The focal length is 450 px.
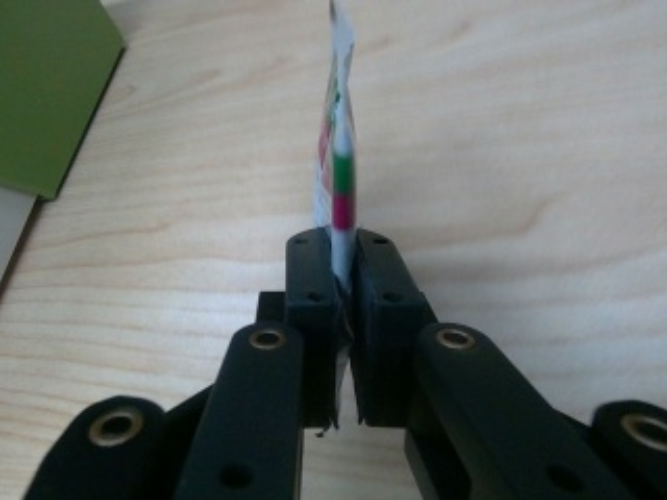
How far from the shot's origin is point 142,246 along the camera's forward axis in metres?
0.170

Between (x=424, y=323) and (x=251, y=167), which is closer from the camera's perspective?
(x=424, y=323)

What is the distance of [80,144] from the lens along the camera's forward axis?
0.216 m

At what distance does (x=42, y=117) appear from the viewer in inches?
7.49

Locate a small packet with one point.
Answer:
[334,146]

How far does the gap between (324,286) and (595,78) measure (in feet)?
0.470

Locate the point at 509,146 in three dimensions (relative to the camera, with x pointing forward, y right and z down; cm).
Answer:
(16.0, 6.0, -3.5)

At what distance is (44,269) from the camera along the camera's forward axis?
0.574 feet

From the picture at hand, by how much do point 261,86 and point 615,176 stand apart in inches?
5.71

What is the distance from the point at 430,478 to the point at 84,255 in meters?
0.160

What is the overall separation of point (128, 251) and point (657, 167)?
0.181 metres

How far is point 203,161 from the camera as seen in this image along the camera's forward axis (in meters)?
0.190

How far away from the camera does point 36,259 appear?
17.9 cm

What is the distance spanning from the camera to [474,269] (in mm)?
139

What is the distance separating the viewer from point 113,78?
0.243m

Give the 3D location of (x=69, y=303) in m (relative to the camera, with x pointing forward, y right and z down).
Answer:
(0.163, -0.100, 0.020)

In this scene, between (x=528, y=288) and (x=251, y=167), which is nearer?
(x=528, y=288)
